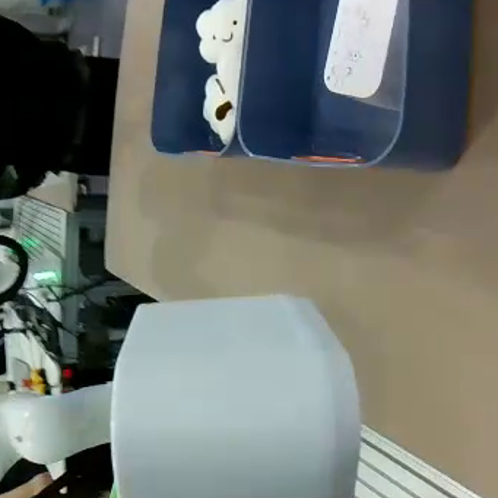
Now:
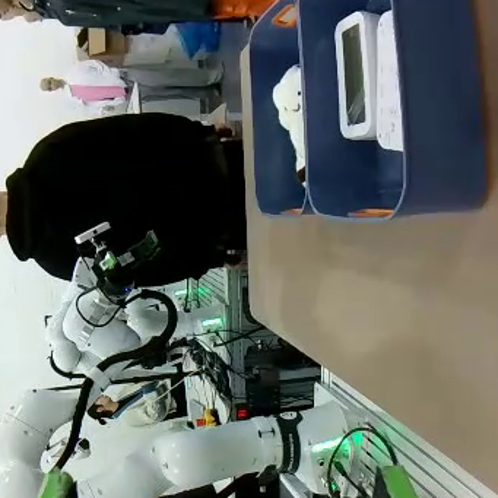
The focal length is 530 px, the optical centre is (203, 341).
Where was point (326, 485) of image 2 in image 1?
hidden
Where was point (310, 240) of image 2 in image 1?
[200, 189]
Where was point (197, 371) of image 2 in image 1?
[22, 328]
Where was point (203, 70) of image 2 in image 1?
[53, 18]
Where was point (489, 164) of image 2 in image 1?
[468, 126]
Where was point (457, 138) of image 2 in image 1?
[447, 92]
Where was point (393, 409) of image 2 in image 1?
hidden
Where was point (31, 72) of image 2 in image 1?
out of view
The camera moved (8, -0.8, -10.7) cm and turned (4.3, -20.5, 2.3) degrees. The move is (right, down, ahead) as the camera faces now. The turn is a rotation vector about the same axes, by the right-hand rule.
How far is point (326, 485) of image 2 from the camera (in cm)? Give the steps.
Same point in image 1: hidden, so can't triangulate
Depth by eye: about 105.1 cm
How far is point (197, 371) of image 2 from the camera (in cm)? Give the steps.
Same point in image 1: (22, 328)
Lens distortion: too large to triangulate
Depth by eye: about 265.1 cm
